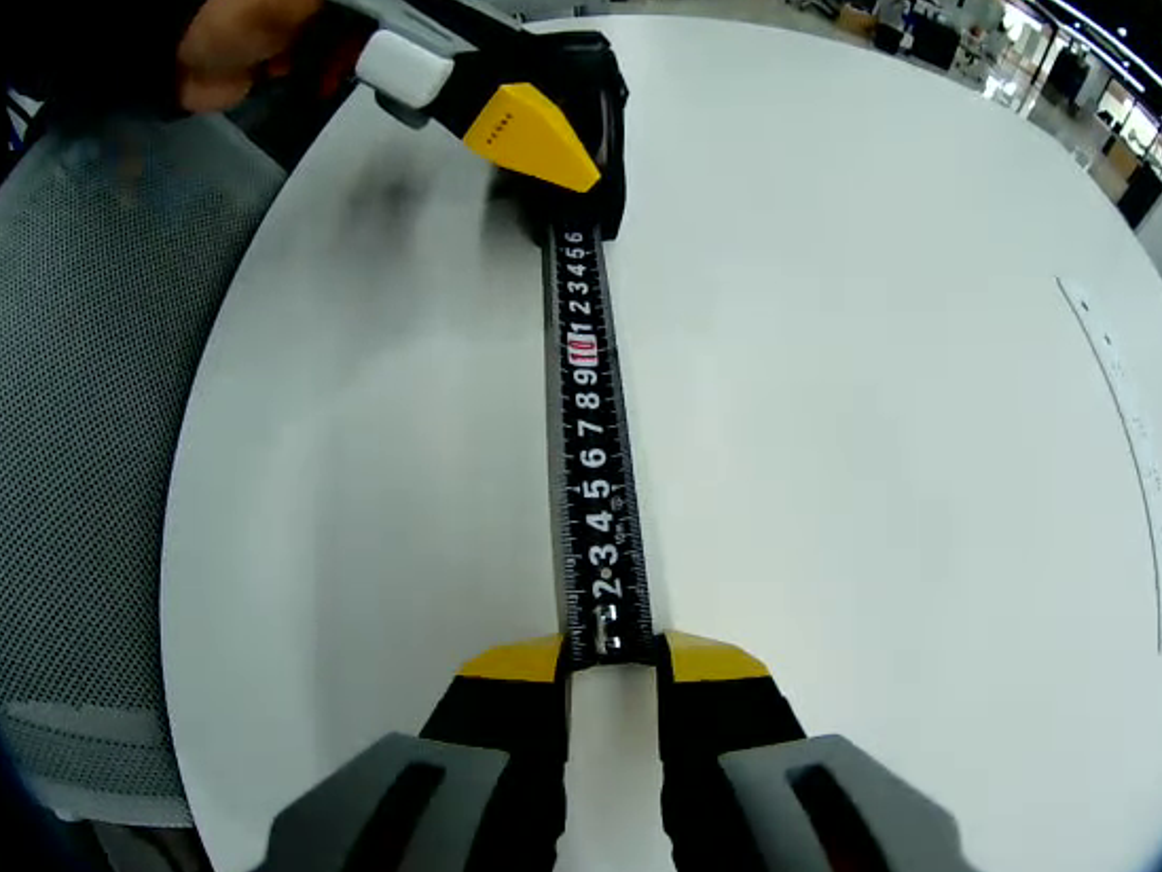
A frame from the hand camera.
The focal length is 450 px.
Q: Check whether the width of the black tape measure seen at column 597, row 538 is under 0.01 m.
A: No
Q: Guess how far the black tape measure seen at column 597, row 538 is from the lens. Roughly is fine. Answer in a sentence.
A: The range from the camera to the black tape measure seen at column 597, row 538 is 12 cm.
